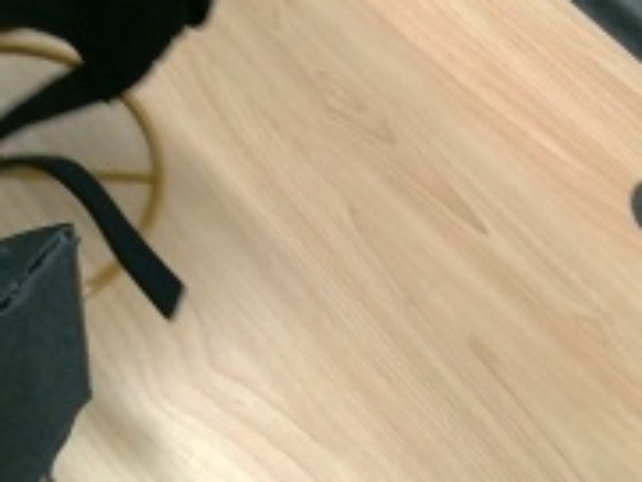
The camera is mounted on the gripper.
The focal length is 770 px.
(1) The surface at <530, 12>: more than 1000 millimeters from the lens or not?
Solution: No
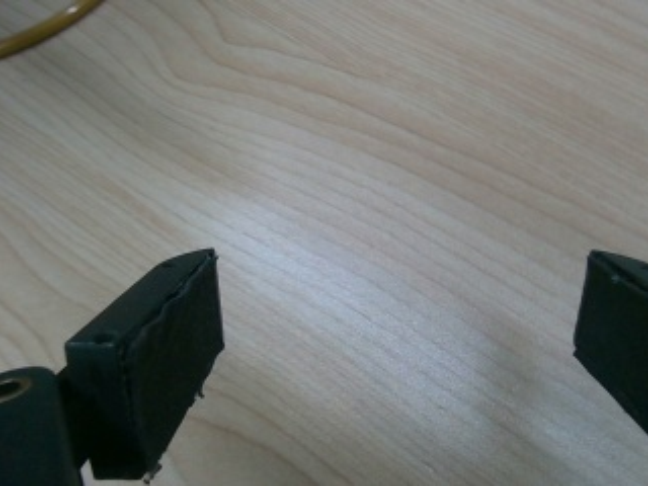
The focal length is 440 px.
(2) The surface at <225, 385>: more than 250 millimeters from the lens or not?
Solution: No
